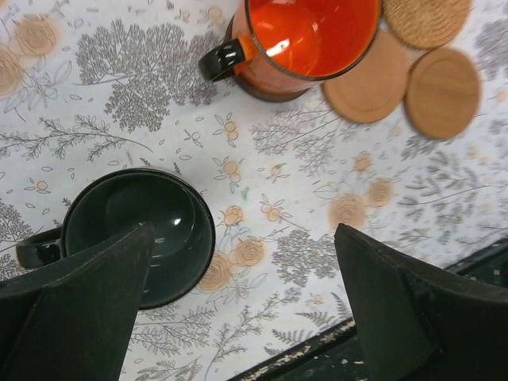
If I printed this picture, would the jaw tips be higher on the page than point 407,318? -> yes
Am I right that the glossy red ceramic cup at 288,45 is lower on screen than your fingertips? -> no
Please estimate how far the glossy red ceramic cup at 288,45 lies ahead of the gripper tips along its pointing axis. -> 18.7 centimeters
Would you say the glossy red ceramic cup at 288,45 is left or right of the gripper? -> right
